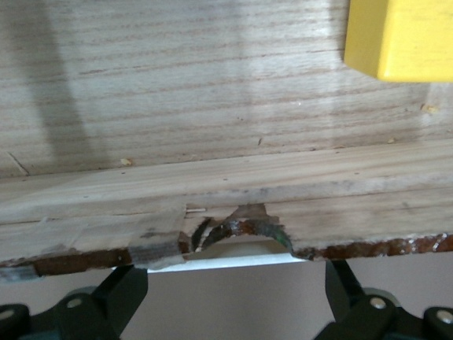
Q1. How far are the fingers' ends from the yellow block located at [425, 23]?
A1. 0.142 meters.

